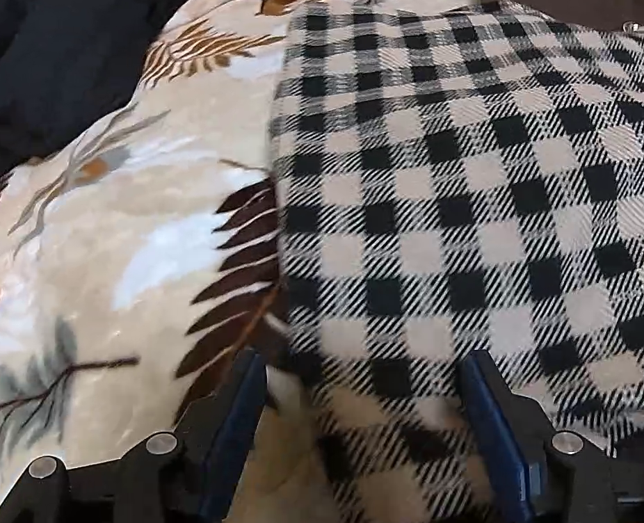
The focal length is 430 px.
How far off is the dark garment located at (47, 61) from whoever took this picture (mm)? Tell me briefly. Maybe 323 mm.
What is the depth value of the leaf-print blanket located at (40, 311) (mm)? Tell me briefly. The depth is 196 mm.
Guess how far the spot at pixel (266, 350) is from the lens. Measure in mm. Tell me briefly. Close to 153 mm.
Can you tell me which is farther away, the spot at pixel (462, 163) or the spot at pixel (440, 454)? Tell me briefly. Looks like the spot at pixel (462, 163).
